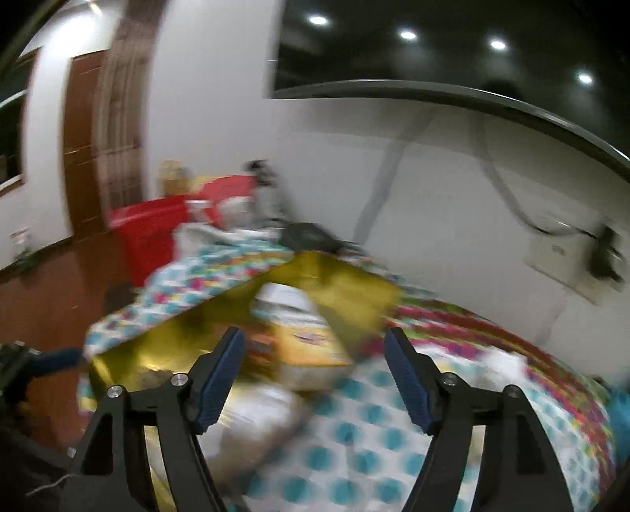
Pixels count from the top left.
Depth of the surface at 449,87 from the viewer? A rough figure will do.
19 cm
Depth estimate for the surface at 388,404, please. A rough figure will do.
20 cm
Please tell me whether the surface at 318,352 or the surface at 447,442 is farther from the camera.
The surface at 318,352
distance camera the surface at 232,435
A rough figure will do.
13 cm
